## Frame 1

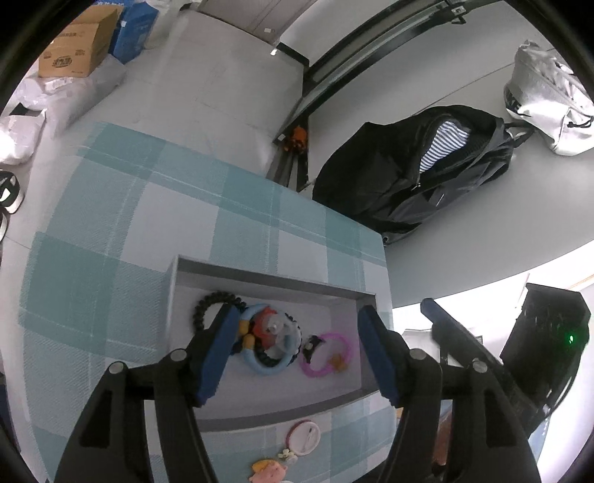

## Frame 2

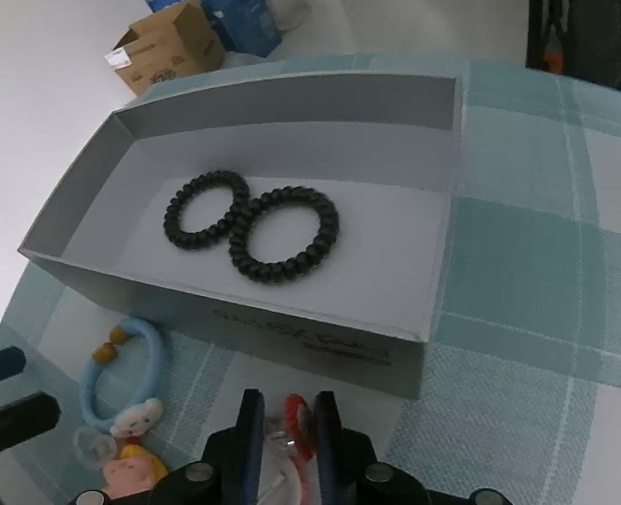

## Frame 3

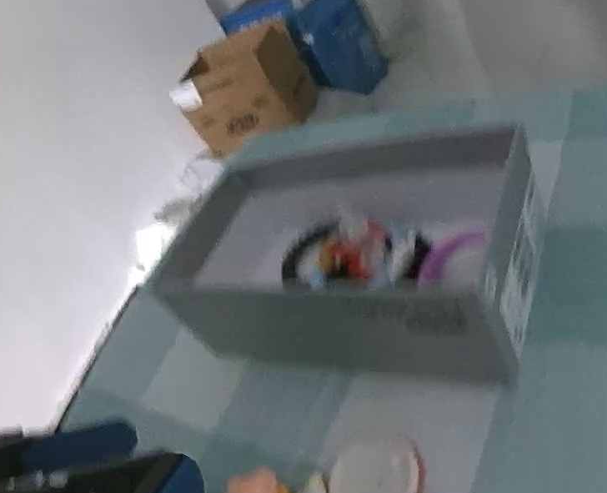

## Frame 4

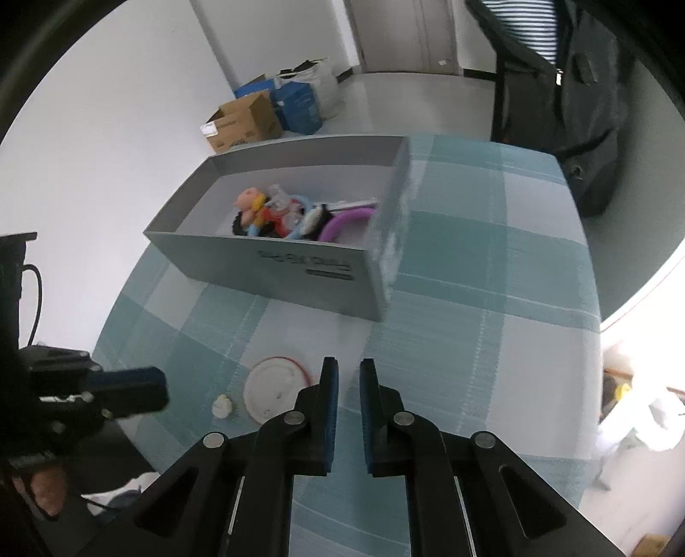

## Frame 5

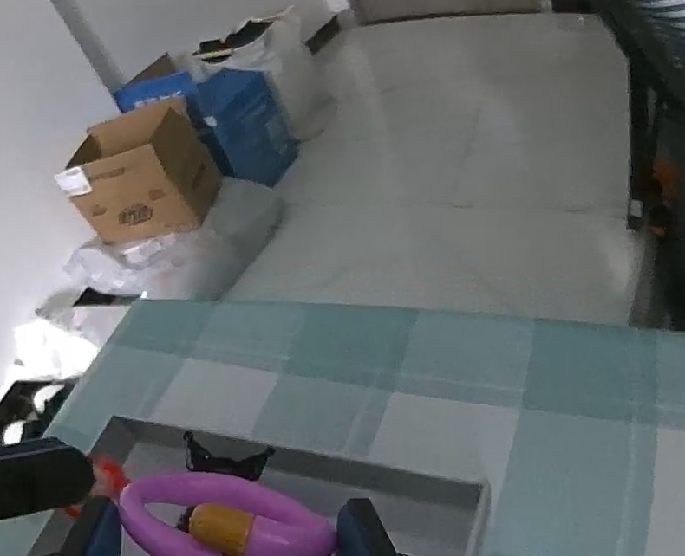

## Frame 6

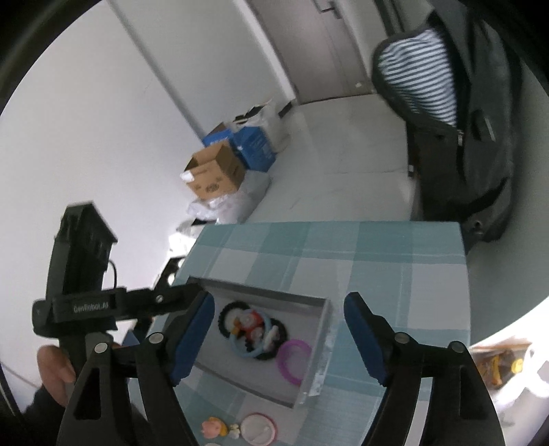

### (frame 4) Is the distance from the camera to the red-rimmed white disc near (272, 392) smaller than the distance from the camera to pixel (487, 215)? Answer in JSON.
{"estimate": true}

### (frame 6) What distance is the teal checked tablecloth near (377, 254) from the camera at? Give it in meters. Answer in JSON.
{"estimate_m": 0.236}

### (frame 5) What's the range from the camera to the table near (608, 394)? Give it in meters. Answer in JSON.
{"estimate_m": 0.248}

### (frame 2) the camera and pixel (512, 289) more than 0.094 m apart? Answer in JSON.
{"estimate": true}

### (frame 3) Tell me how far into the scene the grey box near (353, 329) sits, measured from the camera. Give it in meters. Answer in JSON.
{"estimate_m": 0.207}

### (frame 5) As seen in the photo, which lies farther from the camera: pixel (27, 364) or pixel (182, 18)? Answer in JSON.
{"estimate": "pixel (182, 18)"}

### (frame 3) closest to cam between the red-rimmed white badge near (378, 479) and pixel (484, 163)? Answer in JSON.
{"estimate": "red-rimmed white badge near (378, 479)"}

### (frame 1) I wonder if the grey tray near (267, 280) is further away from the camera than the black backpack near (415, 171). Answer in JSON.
{"estimate": false}

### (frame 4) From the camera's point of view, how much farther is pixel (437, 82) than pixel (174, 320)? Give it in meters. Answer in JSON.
{"estimate_m": 1.200}

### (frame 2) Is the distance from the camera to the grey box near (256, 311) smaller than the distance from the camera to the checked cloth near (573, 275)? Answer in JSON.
{"estimate": true}

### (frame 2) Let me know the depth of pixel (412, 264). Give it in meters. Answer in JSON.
{"estimate_m": 0.144}

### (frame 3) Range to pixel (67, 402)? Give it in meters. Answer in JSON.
{"estimate_m": 1.048}

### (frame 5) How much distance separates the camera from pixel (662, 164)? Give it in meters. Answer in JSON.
{"estimate_m": 0.908}

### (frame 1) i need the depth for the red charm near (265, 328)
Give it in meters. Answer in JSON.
{"estimate_m": 0.169}

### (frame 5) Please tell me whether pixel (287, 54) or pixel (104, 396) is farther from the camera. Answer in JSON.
{"estimate": "pixel (287, 54)"}

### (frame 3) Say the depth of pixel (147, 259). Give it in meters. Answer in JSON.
{"estimate_m": 1.174}

